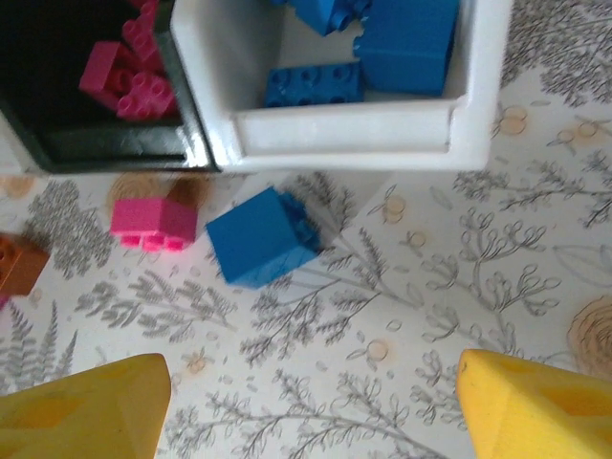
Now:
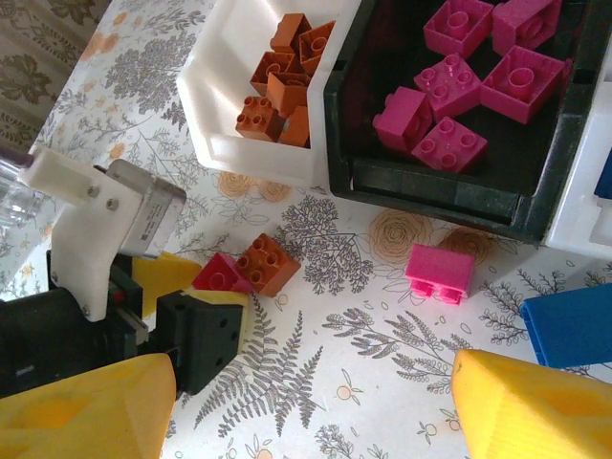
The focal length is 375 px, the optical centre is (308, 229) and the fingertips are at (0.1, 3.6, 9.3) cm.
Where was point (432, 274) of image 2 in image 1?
[130, 225]
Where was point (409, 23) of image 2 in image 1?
out of view
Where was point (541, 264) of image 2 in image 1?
[249, 192]
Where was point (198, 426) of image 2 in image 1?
out of view
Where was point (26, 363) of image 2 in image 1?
out of view
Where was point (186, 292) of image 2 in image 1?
out of view
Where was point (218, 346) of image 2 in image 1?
out of view
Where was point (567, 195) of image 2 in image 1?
[205, 115]
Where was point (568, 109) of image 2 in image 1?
[158, 27]
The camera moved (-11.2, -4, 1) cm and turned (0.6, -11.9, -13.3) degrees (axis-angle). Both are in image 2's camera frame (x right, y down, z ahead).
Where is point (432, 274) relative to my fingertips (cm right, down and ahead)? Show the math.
Match in image 1: (130, 225)
Lens distortion: small
Without the rotation = (130, 225) rotated by (-0.6, 11.9, 13.3) degrees = (222, 200)
Shift in x = 222 - 432 = -210 px
Pixels from centre = 222 - 308 = -86 px
Depth = (focal length * move right - pixels from centre * move ahead) / shift = (375 * (-11.2) - (-86) * 1) / (-210) = (-4200 - (-86)) / (-210) = -4114 / (-210) = 19.6 cm
Right of the camera = (x - centre x) * depth / focal length = (432 - 308) * 19.6 / 375 = 6.5 cm
Down from the camera = (y - centre y) * depth / focal length = (274 - 229) * 19.6 / 375 = 2.4 cm
Offset = (right, down, depth) - fingertips = (6.5, 2.4, 19.6) - (0.1, 3.6, 9.3) = (6.4, -1.2, 10.3) cm
Between the fingers? no
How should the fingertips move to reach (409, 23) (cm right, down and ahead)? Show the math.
Match in image 1: out of view, so can't triangulate
Depth by eye: about 24.7 cm
Right of the camera = (x - centre x) * depth / focal length = (409 - 308) * 24.7 / 375 = 6.7 cm
Down from the camera = (y - centre y) * depth / focal length = (23 - 229) * 24.7 / 375 = -13.6 cm
Offset = (right, down, depth) - fingertips = (6.7, -13.6, 24.7) - (0.1, 3.6, 9.3) = (6.6, -17.2, 15.4) cm
Between the fingers? no
